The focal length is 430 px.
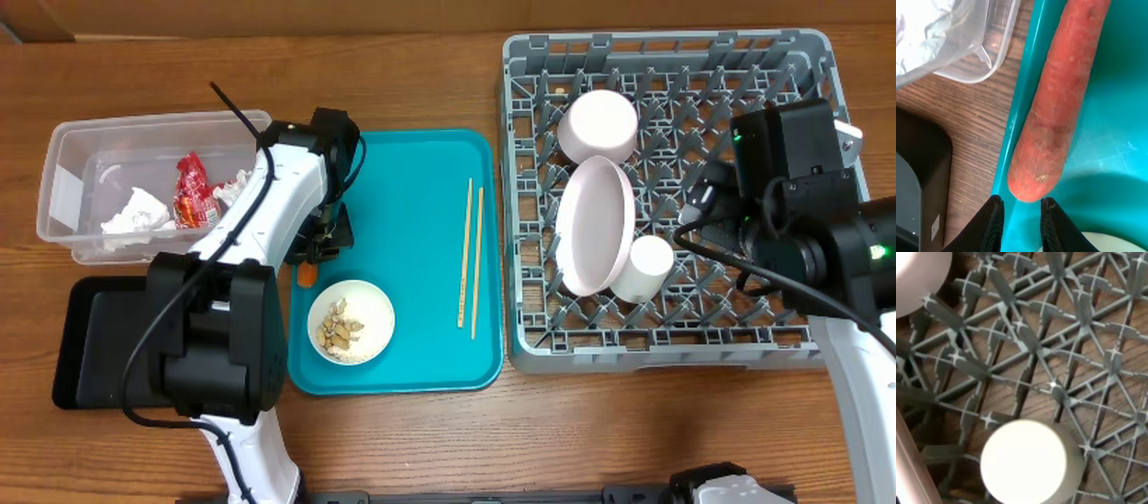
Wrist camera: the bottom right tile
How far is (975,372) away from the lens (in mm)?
399

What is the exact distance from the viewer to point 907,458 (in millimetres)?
237

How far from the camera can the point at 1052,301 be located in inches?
16.41

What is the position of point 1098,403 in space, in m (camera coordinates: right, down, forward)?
(0.070, 0.023, 0.392)

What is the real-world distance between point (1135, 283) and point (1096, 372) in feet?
0.293

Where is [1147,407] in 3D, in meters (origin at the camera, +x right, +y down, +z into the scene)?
(0.115, 0.027, 0.386)

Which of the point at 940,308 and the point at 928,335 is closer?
the point at 940,308

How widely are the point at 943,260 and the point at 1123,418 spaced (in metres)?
0.209

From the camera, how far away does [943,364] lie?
427 millimetres

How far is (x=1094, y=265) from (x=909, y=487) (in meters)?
0.274

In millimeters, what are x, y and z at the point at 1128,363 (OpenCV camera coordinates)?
(100, -14, 395)

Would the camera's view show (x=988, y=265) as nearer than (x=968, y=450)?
Yes

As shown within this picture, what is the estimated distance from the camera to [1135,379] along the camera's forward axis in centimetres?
39.1

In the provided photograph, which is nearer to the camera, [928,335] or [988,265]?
[988,265]

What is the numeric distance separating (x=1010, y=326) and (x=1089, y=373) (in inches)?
3.47

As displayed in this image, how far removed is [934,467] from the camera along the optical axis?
418 millimetres

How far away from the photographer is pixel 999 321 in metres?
0.422

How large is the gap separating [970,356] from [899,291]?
0.284 ft

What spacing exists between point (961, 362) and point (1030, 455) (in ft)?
0.418

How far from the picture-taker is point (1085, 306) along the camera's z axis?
0.385m

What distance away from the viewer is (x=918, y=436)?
1.371ft
